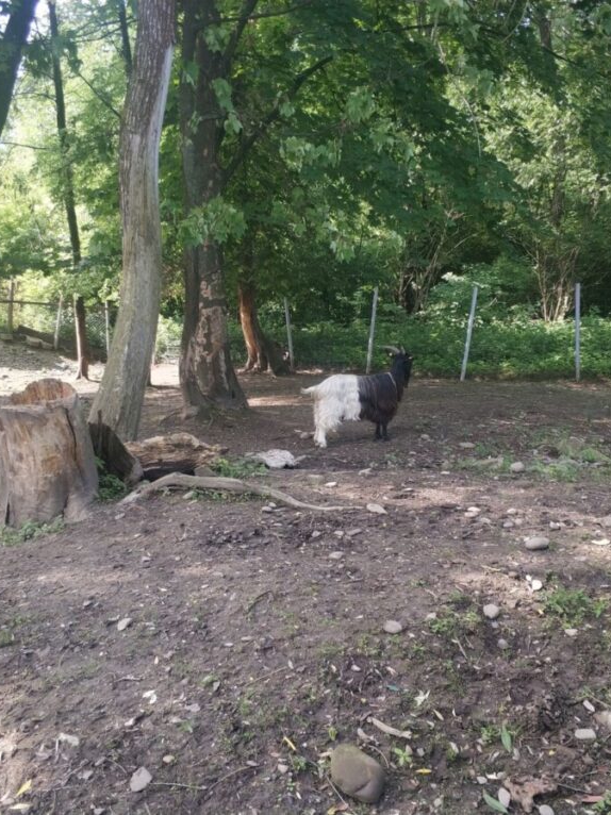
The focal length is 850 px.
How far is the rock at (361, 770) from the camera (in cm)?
254.0
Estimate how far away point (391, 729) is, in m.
2.934
